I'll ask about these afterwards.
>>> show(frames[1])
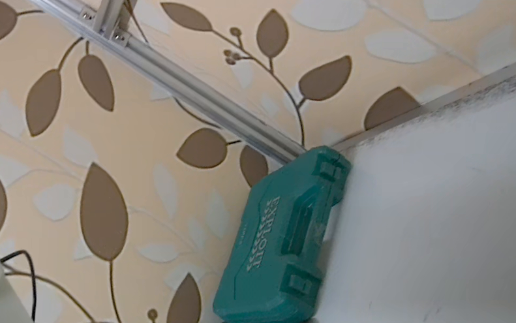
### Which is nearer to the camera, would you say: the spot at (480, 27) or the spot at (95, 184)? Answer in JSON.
{"result": "spot at (480, 27)"}

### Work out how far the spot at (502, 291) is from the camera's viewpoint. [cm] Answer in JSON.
{"result_cm": 41.7}

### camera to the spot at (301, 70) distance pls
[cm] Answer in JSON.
{"result_cm": 69.1}

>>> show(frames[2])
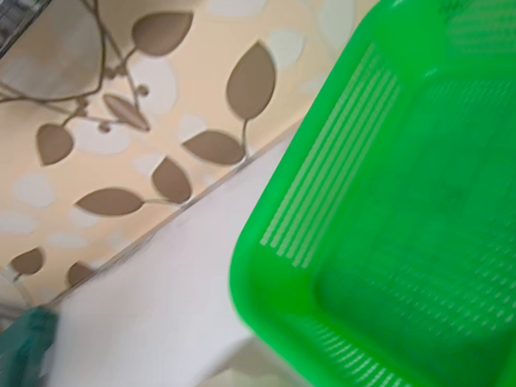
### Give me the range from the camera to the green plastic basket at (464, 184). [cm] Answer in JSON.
{"result_cm": 32.6}

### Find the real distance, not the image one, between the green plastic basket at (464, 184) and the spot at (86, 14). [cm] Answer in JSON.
{"result_cm": 45.9}

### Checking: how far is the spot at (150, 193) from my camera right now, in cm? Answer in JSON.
{"result_cm": 61.8}

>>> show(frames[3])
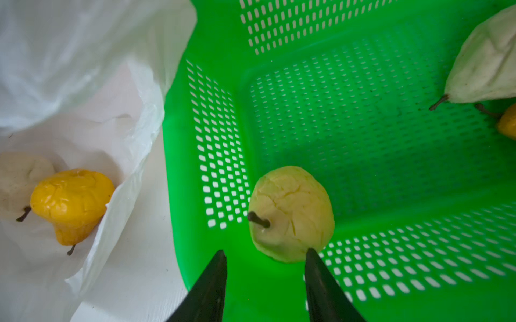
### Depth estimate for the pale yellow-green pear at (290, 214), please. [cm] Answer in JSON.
{"result_cm": 11.4}

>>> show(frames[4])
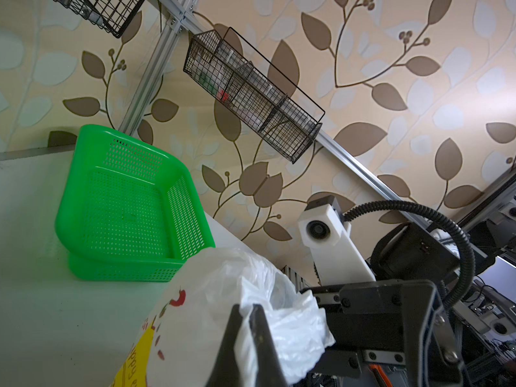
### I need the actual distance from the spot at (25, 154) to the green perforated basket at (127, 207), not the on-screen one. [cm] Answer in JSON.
{"result_cm": 22.6}

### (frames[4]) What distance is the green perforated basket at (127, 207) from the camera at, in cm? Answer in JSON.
{"result_cm": 49.6}

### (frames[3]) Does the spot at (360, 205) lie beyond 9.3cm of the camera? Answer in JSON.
{"result": true}

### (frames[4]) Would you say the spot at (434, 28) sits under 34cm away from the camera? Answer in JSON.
{"result": false}

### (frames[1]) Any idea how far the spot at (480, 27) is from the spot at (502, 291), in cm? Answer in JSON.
{"result_cm": 25.8}

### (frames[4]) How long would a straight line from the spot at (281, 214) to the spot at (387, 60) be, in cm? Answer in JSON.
{"result_cm": 51.9}

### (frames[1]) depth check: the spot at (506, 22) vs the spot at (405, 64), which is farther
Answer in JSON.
{"result": "spot at (405, 64)"}

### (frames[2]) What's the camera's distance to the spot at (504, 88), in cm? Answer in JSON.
{"result_cm": 34.8}

